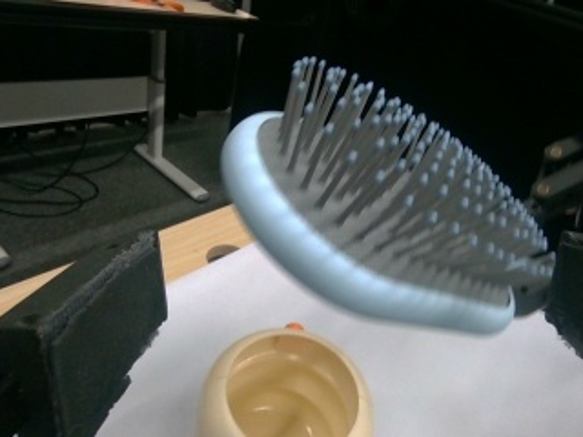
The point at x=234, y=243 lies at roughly 51.1 centimeters from the camera.
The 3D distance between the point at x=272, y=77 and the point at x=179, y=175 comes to 66.4 centimeters.
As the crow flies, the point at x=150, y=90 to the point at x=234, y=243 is 137.0 centimeters.
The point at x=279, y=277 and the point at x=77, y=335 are 38.5 centimeters apart.
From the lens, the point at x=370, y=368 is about 36.8 centimeters away.
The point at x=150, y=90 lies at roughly 165.9 centimeters from the camera.
